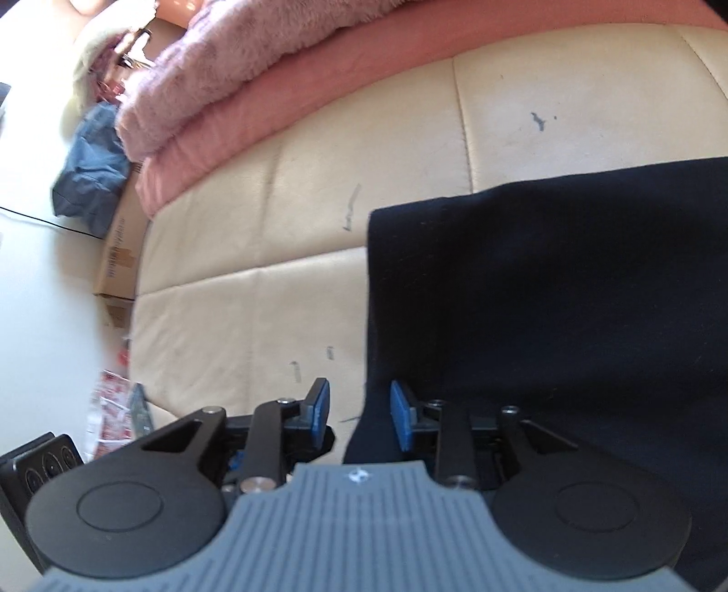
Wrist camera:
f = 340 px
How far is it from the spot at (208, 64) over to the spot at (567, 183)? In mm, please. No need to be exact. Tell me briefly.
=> Just about 370 mm.
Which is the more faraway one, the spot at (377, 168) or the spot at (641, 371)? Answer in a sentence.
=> The spot at (377, 168) sits farther back.
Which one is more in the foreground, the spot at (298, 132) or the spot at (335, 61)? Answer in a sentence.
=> The spot at (335, 61) is in front.
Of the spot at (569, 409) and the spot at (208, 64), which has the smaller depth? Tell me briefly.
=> The spot at (569, 409), I think.
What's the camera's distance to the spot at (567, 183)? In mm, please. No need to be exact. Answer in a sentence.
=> The depth is 123 mm.
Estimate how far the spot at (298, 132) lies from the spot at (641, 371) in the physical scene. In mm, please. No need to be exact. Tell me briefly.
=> ~345 mm
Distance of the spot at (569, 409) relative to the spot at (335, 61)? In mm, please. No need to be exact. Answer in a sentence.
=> My estimate is 340 mm.
